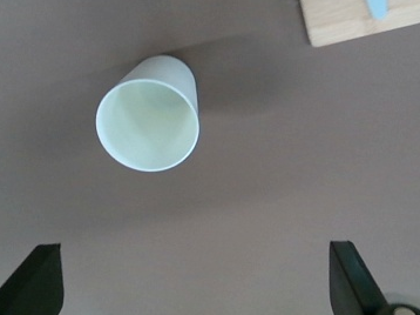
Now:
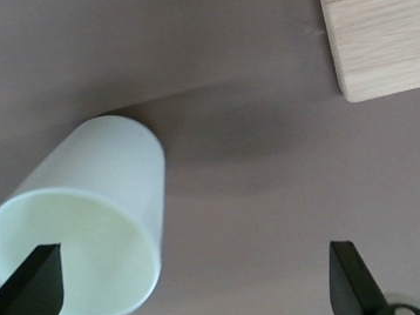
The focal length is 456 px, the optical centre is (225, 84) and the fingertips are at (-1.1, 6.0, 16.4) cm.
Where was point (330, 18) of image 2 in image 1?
out of view
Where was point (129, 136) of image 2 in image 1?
[174, 66]
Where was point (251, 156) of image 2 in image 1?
[253, 86]
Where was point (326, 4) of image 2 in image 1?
out of view
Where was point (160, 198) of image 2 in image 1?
[195, 101]
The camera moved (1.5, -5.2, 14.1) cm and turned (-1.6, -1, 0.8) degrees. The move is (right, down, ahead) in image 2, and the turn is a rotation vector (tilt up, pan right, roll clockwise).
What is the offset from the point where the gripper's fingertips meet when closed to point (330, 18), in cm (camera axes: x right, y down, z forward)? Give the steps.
Match in image 1: out of view, so can't triangulate
Estimated depth ≈ 21.6 cm
Right of the camera = (x - centre x) * depth / focal length = (330 - 225) * 21.6 / 456 = 5.0 cm
Down from the camera = (y - centre y) * depth / focal length = (18 - 84) * 21.6 / 456 = -3.1 cm
Offset = (right, down, depth) - fingertips = (5.0, -3.1, 21.6) - (-1.1, 6.0, 16.4) = (6.1, -9.1, 5.2) cm
If I closed now, would that point be between the fingertips? no
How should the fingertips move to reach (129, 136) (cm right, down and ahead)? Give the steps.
Match in image 1: (174, 66)
Lens distortion: small
Without the rotation = (174, 66) rotated by (1.6, 1, -0.8) degrees = (182, 54)
Disparity in y = 54 - 136 = -82 px
Pixels from centre = 54 - 84 = -30 px
Depth = (focal length * move down - pixels from centre * move ahead) / disparity = (456 * (-5.2) - (-30) * 14.1) / (-82) = (-2371.2 - (-423)) / (-82) = -1948.2 / (-82) = 23.8 cm
Right of the camera = (x - centre x) * depth / focal length = (129 - 225) * 23.8 / 456 = -5.0 cm
Down from the camera = (y - centre y) * depth / focal length = (136 - 84) * 23.8 / 456 = 2.7 cm
Offset = (right, down, depth) - fingertips = (-5.0, 2.7, 23.8) - (-1.1, 6.0, 16.4) = (-3.9, -3.3, 7.4) cm
If I closed now, would that point be between the fingertips? no
